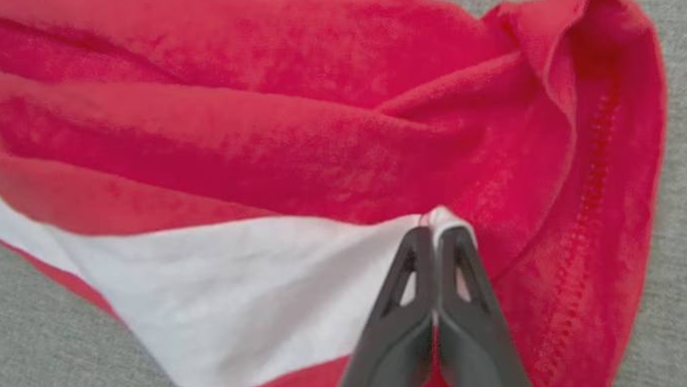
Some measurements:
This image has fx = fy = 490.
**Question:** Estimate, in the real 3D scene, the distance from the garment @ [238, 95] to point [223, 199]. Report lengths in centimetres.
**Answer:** 2.3 centimetres.

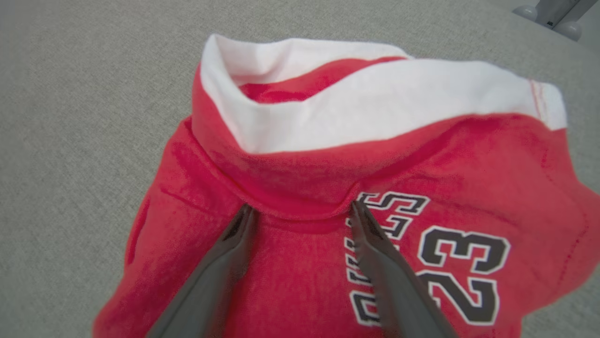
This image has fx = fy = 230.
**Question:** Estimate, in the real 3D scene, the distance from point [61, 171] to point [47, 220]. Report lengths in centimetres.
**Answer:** 3.2 centimetres.

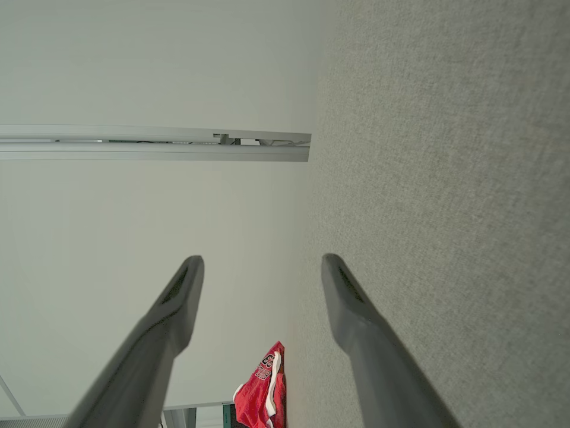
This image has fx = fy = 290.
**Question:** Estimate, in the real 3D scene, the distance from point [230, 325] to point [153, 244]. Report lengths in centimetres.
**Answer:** 37.7 centimetres.

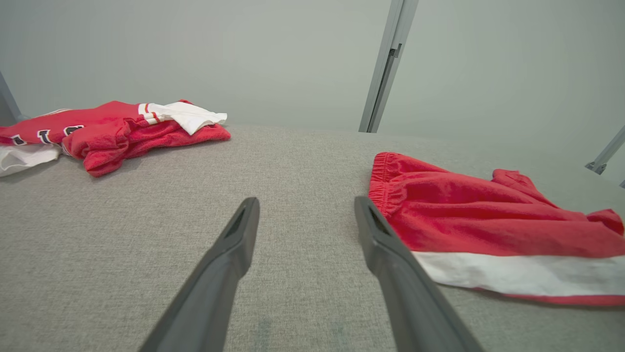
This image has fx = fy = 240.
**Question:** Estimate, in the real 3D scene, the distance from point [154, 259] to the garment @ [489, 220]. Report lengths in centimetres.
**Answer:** 27.2 centimetres.

